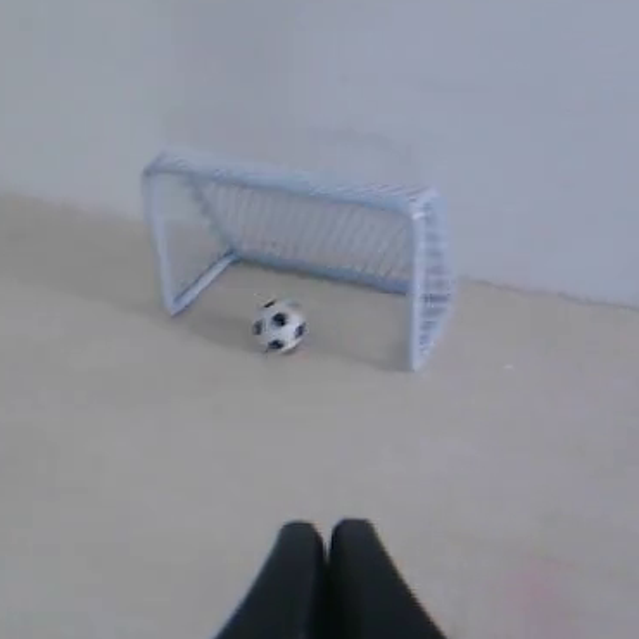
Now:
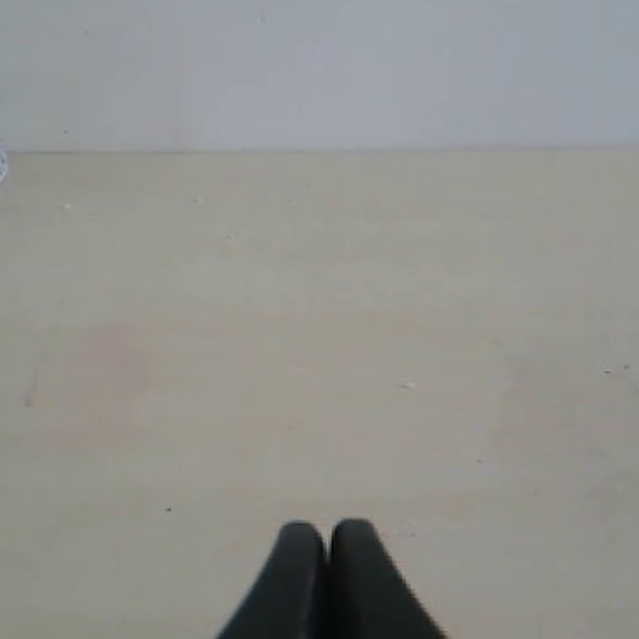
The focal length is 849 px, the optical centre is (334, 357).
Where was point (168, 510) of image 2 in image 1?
out of view
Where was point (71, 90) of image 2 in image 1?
[534, 236]
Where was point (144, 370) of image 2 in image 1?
[581, 629]
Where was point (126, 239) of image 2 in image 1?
[569, 426]
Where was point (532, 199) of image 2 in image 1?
out of view
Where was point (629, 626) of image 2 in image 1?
out of view
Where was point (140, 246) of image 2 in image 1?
[584, 440]
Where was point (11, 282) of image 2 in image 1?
[452, 461]
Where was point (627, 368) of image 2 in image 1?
out of view
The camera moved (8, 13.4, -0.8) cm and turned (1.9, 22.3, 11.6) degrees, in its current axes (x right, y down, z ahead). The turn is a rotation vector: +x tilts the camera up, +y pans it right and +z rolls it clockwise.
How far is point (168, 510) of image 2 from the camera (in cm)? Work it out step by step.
In image 1: out of view, so can't triangulate
Depth: about 37.0 cm
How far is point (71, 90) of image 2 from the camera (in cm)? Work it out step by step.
In image 1: (534, 236)
Lens distortion: small
Corrected for the turn = (534, 236) rotated by (-1.9, -22.3, -11.6) degrees = (176, 262)
Parallax in y = 262 - 90 = 172 px
Pixels from centre = 262 - 357 = -95 px
Depth = (focal length * move down - pixels from centre * move ahead) / parallax = (849 * 13.4 - (-95) * (-0.8)) / 172 = (11376.6 - 76) / 172 = 11300.6 / 172 = 65.7 cm
